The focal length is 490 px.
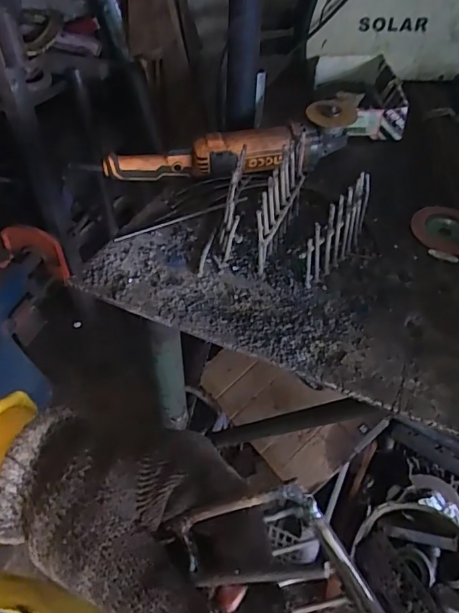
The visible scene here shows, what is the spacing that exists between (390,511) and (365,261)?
2.310 feet

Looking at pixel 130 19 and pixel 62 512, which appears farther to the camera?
pixel 130 19

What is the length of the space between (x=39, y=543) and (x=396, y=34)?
1006 millimetres

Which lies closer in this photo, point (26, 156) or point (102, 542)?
point (102, 542)

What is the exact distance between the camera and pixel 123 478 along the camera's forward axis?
226 millimetres

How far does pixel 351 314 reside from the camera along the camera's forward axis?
22.01 inches

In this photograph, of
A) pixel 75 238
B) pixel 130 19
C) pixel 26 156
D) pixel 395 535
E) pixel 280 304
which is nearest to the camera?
pixel 280 304

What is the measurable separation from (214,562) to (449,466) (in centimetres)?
113.1

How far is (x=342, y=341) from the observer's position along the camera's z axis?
0.53 meters

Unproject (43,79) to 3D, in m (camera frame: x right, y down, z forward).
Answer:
(-0.475, -0.578, 1.215)

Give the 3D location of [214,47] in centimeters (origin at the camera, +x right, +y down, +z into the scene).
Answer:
(-4.0, -70.1, 127.7)

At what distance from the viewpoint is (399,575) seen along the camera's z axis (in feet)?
3.31

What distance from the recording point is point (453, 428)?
0.46m

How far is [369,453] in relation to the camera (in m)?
1.22

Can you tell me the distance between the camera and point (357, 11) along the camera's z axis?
86.8cm

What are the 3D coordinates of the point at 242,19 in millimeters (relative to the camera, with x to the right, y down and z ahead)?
(19, -436, 712)

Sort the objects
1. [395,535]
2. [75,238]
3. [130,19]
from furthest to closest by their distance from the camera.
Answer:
1. [75,238]
2. [130,19]
3. [395,535]

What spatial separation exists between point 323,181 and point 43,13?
1081 millimetres

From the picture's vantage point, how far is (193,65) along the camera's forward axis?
50.52 inches

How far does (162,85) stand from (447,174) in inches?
34.56

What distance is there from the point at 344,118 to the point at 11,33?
76.5 centimetres

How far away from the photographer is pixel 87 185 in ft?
4.57
